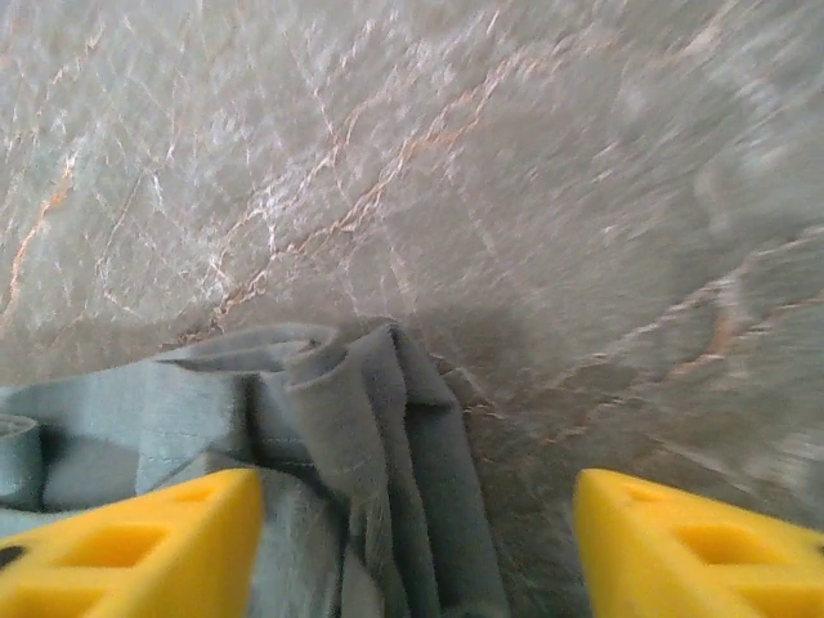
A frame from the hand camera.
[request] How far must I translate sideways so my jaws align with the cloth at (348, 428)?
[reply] Left 15 mm
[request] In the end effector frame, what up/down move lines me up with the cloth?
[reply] Up 2 mm
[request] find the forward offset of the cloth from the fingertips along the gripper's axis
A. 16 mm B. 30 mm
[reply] A
